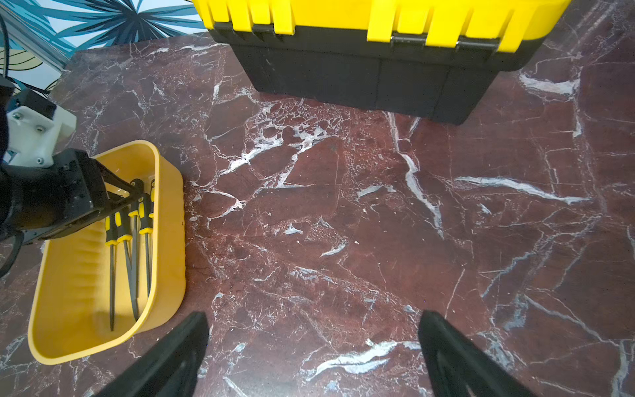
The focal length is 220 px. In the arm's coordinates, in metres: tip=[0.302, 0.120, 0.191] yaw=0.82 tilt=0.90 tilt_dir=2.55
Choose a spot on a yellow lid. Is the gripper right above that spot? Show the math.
Yellow lid: pixel (514, 21)
Where the gripper would land: (342, 311)
Error right in the image ≈ 0.147 m
Error up in the image ≈ 0.187 m
Image right, in the arm's axes = (cos(yaw), sin(yaw)) = (cos(0.82), sin(0.82)) = (0.682, 0.731)
Image up, in the arm's axes = (-sin(yaw), cos(yaw)) = (-0.731, 0.682)
Move = error right · image right + error up · image up = 0.147 · (0.682, 0.731) + 0.187 · (-0.731, 0.682) = (-0.036, 0.235) m
Goal = tip + move = (0.302, 0.120) + (-0.036, 0.235) = (0.266, 0.355) m
Distance to move = √((-0.036)² + 0.235²) = 0.238 m
Lined up (within 0.02 m)? 0.238 ≥ 0.02, so no
